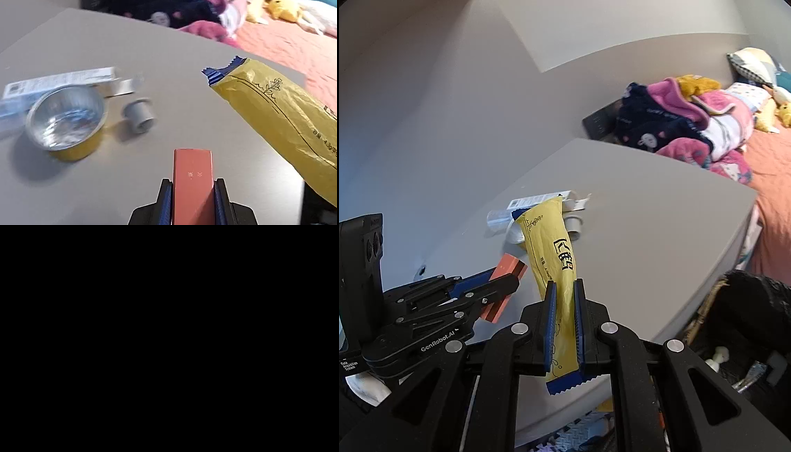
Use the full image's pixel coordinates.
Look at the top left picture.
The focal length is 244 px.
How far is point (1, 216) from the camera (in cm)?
16.1
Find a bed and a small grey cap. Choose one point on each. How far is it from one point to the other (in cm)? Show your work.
Bed: at (331, 71), depth: about 98.0 cm
Small grey cap: at (137, 115), depth: about 23.3 cm
Offset across the image: about 74.2 cm
Depth offset = 98.0 - 23.3 = 74.7 cm
Straight-line distance = sqrt(offset across the image^2 + depth offset^2) = sqrt(74.2^2 + 74.7^2) = 105.3 cm
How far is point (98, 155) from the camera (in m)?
0.222
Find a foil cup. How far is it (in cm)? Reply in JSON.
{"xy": [66, 123], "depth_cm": 23.8}
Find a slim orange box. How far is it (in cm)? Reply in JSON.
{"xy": [193, 214], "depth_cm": 10.5}
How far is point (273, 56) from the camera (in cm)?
94.6
